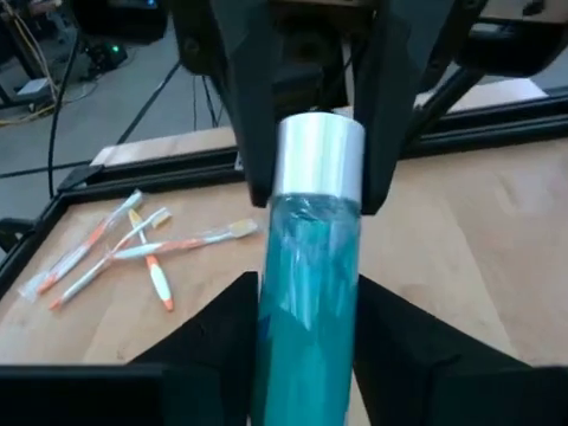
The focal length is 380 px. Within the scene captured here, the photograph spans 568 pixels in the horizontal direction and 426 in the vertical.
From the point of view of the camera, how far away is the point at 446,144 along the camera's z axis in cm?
49.4

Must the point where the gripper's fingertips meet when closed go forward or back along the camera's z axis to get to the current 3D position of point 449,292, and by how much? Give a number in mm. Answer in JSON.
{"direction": "forward", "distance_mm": 235}

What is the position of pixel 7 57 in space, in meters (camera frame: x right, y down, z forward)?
(-2.820, -1.588, 3.716)

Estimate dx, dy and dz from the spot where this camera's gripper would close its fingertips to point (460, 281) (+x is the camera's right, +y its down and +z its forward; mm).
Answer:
(155, 41, 243)

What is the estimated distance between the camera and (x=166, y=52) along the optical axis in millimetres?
4362

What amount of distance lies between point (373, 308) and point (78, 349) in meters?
0.380

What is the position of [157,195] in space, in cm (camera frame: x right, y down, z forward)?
(-18.6, -2.5, 55.3)

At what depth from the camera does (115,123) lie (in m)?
3.063

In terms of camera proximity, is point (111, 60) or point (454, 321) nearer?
point (454, 321)

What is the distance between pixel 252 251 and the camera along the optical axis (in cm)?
42.9

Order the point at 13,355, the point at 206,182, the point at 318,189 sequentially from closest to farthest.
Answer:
the point at 318,189, the point at 13,355, the point at 206,182

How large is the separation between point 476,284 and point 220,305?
326 mm

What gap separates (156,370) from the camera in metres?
0.035

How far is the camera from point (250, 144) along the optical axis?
9.3 cm

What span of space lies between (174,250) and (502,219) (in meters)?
0.360

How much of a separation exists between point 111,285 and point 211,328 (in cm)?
40.9

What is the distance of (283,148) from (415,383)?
5.6cm

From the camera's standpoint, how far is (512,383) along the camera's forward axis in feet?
0.143

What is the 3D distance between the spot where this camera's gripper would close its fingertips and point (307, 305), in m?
0.027

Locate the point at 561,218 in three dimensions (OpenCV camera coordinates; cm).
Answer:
(26.9, 0.5, 38.7)

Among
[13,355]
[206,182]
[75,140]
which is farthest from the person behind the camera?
[75,140]

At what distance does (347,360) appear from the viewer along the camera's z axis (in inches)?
3.30

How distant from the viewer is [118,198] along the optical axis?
566mm

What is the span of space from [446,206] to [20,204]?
271.2cm

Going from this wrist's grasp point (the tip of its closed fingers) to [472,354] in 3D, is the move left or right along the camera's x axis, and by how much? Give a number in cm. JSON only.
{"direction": "right", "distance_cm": 2.7}

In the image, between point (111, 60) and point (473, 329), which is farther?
point (111, 60)

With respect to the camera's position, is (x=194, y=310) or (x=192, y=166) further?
(x=192, y=166)
